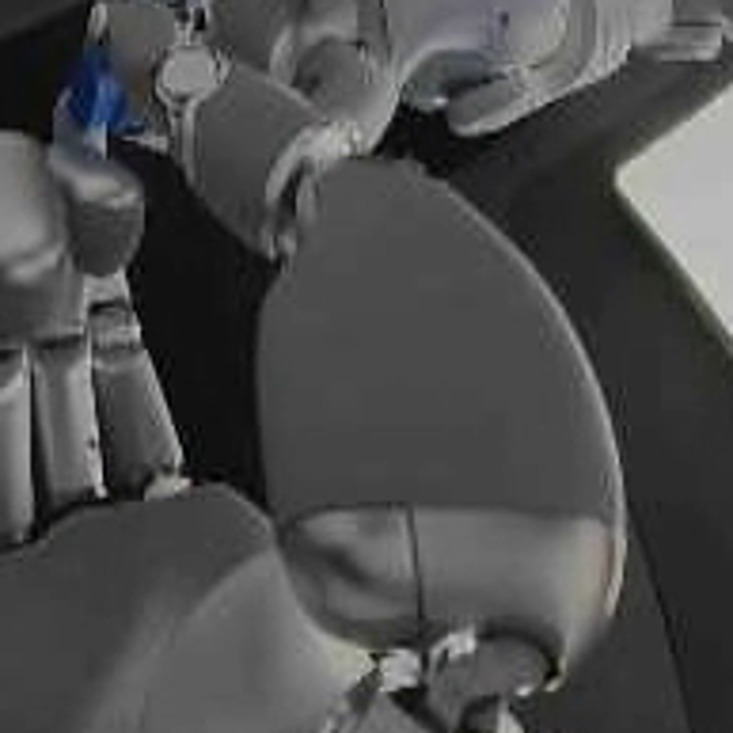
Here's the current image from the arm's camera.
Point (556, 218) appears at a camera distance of 7.5 feet.
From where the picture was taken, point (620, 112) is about 7.6 feet away.
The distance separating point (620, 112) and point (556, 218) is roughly 1.9 feet.
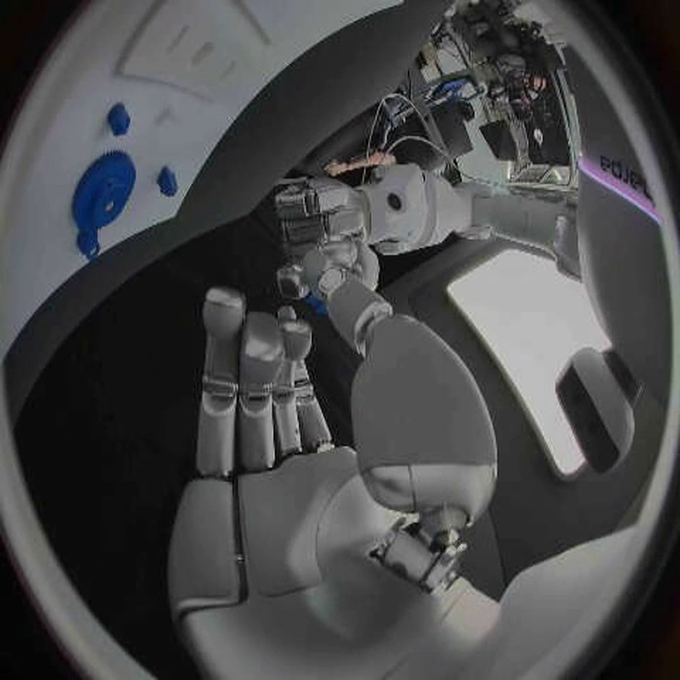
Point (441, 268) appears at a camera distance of 7.5 feet.
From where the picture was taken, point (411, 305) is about 7.6 feet away.
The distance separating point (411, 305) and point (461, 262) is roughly 2.7 feet.
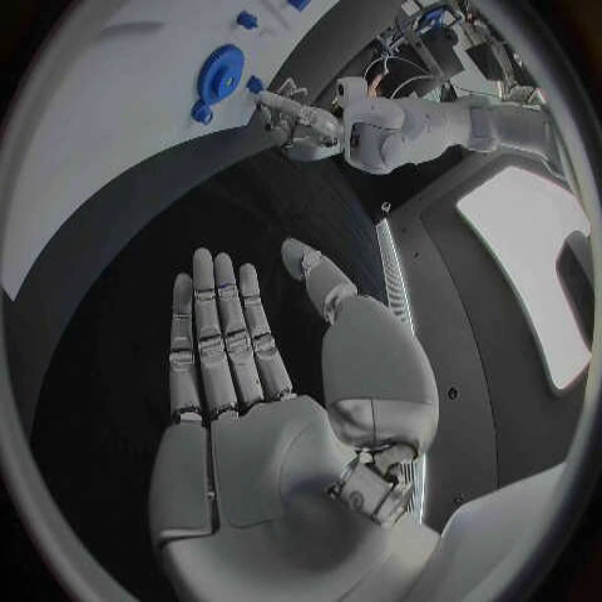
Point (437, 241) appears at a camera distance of 5.0 feet.
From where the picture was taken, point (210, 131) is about 0.6 feet away.
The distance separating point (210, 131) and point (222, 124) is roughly 0.1 feet.
